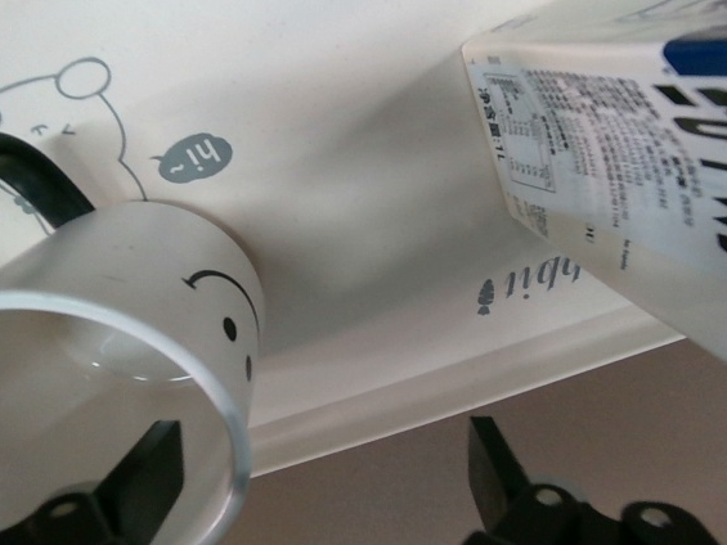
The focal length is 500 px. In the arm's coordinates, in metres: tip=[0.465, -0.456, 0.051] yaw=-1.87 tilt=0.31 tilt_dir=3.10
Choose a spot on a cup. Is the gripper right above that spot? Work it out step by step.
Cup: pixel (41, 361)
Spot straight below the gripper: (324, 337)
Gap right in the image ≈ -0.105 m
Gap up in the image ≈ 0.012 m, ignoring height (the point only appears below the landing spot because of the viewpoint)
Image right, in the arm's axes = (cos(yaw), sin(yaw)) = (cos(-1.87), sin(-1.87)) = (-0.295, -0.956)
Image up, in the arm's axes = (-sin(yaw), cos(yaw)) = (0.956, -0.295)
Move = gap right * image right + gap up * image up = -0.105 * (-0.295, -0.956) + 0.012 * (0.956, -0.295) = (0.042, 0.097) m
Target = tip + move = (0.465, -0.456) + (0.042, 0.097) = (0.507, -0.359) m
Length of the move = sqrt(0.042^2 + 0.097^2) = 0.106 m
Lined up (within 0.02 m)? 0.106 >= 0.02, so no
